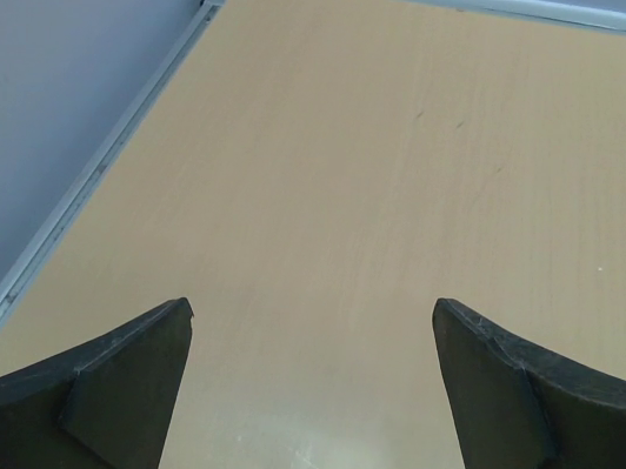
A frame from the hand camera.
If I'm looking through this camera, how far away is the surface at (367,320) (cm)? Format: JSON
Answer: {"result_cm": 27.8}
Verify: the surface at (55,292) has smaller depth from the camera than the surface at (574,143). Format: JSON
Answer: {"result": true}
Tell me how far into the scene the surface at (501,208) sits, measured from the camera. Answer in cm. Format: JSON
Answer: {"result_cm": 31.9}
